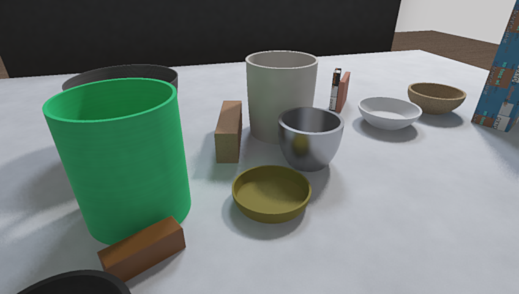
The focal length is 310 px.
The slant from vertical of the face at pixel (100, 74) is 8°.
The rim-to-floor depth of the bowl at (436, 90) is 29 mm.
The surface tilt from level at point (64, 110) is 90°.
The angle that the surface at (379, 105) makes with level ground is 53°.
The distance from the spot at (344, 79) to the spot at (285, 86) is 163 mm.
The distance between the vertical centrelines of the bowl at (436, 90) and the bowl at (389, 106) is 101 mm.
